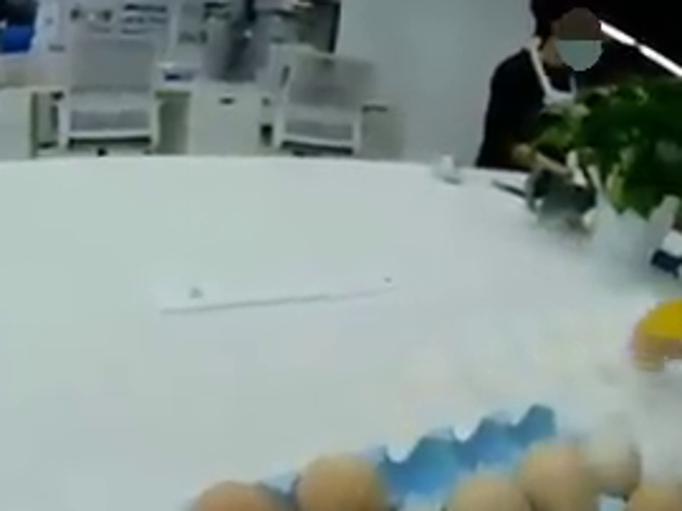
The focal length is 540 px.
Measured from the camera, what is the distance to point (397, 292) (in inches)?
21.12

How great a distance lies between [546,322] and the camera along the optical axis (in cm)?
52.1

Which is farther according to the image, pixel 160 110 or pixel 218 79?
pixel 218 79

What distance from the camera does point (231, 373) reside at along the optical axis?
35.9 centimetres

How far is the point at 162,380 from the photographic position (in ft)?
1.10

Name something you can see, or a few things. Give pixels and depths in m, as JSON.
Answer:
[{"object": "blue egg tray", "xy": [476, 454], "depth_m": 0.286}]

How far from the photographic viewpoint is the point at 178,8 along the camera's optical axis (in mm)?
5920

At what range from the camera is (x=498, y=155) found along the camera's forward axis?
1537 mm

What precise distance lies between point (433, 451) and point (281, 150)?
8.568ft

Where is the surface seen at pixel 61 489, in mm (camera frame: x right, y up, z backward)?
(-142, -118, -229)

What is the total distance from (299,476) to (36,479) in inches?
5.56

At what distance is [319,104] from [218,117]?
0.58m

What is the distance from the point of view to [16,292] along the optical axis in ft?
1.35

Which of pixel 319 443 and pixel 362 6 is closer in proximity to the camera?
pixel 319 443

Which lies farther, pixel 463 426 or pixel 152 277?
pixel 152 277

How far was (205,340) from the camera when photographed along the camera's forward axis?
1.288ft

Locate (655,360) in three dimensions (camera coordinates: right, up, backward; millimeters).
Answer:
(253, -80, -372)

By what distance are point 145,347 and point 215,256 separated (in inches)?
7.59
